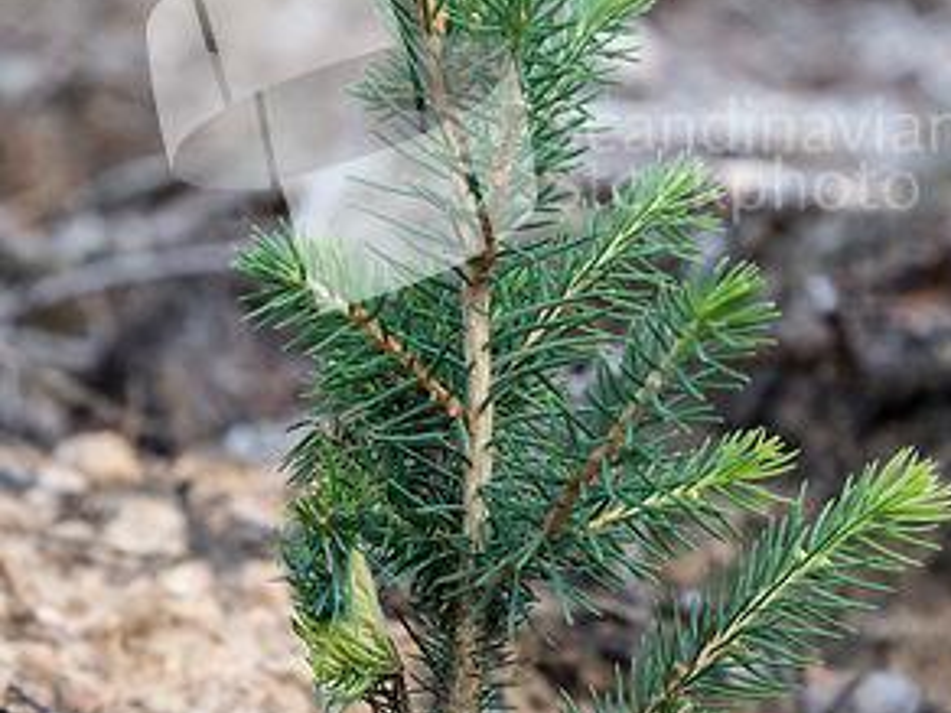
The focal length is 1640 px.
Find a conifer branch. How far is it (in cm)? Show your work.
Location: (389, 346)
Opposite edges: (311, 278), (460, 411)
Apparent size = √((460 − 311)² + (411 − 278)²) = 200 px
Real size ≈ 3.7 cm
Distance = focal length × real size ÷ apparent size = 1640 × 3.7 ÷ 200 = 30.3 cm
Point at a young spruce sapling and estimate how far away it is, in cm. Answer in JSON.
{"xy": [499, 366], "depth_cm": 31.4}
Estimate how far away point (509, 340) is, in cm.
31.5
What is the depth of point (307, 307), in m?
0.30
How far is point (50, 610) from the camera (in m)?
0.43
